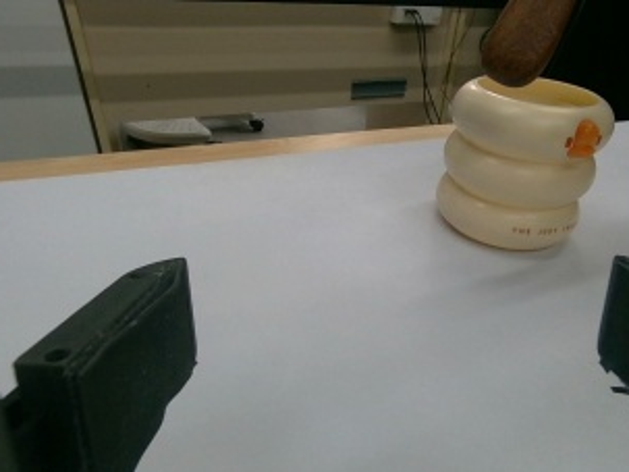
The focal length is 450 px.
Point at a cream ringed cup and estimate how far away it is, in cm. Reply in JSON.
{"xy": [524, 161], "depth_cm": 27.9}
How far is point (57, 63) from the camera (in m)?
1.139
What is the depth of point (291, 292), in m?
0.262
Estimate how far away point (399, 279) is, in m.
0.279
